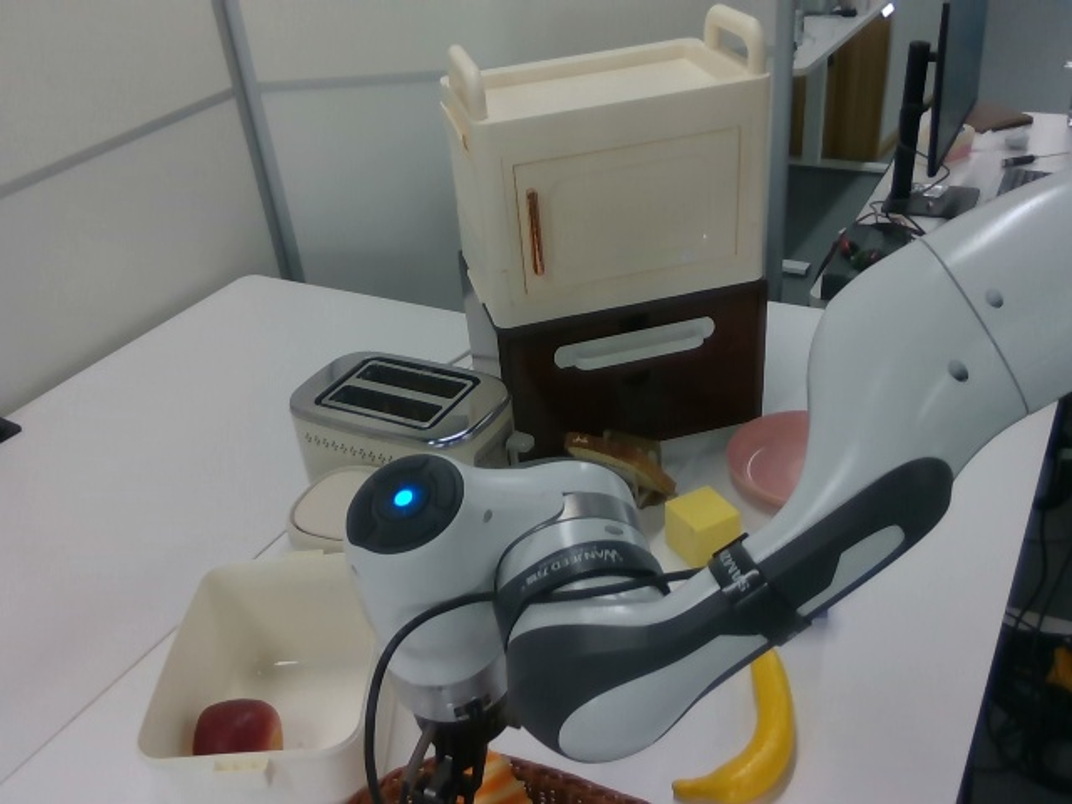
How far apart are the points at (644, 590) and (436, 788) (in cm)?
25.3
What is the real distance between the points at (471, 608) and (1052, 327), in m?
0.337
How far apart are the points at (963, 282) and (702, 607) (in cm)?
20.5
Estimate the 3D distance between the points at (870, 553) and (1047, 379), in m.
0.122
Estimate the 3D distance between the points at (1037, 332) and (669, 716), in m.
0.264
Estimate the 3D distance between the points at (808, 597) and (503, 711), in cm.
26.6
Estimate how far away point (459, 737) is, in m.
0.688
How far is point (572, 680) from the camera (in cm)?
51.6
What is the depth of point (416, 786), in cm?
70.1
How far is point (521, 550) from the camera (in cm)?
57.8
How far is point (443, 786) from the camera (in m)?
0.708
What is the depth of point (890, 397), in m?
0.503
